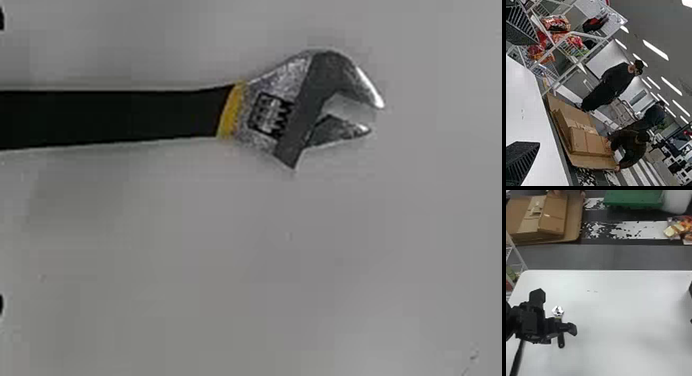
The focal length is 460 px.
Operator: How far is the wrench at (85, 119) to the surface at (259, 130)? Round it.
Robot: It's about 7 cm.
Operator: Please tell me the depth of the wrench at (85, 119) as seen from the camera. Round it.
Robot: Somewhere near 18 cm.
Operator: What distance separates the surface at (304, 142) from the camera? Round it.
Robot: The camera is 20 cm from the surface at (304, 142).
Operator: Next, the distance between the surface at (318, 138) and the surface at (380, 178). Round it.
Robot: My estimate is 4 cm.
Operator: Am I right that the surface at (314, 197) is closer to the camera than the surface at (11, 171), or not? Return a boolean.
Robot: false
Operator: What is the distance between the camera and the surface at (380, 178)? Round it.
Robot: I'd say 22 cm.
